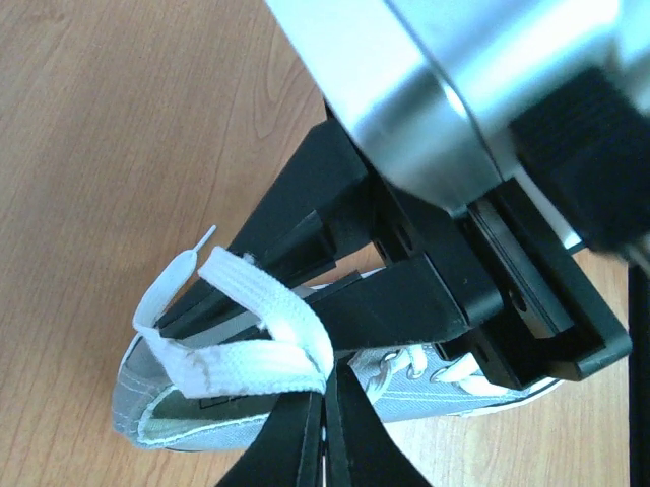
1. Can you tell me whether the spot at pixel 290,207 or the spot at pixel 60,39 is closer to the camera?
The nearer one is the spot at pixel 290,207.
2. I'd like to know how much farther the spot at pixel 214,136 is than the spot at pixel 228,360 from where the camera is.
14.5 centimeters.
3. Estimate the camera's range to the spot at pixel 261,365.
Approximately 7.6 centimeters.
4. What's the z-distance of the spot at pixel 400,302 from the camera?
9.2 centimeters from the camera.
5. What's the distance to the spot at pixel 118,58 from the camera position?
About 21.4 centimeters from the camera.
